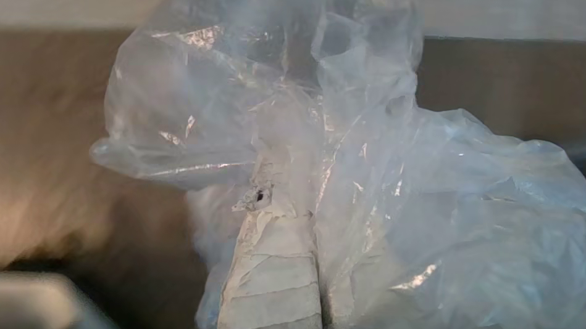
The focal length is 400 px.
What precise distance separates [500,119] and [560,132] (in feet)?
0.372

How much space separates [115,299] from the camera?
62.9cm

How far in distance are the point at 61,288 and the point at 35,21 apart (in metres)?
0.526

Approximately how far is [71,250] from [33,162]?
0.164 meters

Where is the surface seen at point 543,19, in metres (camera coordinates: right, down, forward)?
(0.478, -0.278, 0.791)

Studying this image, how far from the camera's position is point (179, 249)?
25.57 inches

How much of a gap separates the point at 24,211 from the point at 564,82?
3.243 ft

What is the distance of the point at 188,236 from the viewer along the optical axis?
2.143ft

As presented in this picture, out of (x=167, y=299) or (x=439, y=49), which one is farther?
(x=439, y=49)

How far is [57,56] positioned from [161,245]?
15.06 inches

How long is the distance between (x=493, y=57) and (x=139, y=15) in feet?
2.137

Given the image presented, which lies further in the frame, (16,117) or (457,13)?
(457,13)

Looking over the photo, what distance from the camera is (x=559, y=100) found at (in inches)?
29.70

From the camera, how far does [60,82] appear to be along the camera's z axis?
67.1cm

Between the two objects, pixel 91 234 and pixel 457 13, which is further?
pixel 457 13

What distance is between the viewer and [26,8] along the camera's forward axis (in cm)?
68.5

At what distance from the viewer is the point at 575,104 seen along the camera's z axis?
762 millimetres

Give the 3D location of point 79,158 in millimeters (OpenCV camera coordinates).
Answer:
(-364, -11, 656)

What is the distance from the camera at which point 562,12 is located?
799mm

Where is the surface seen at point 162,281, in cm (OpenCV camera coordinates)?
(-21.7, 19.4, 64.0)

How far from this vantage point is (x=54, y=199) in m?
0.642
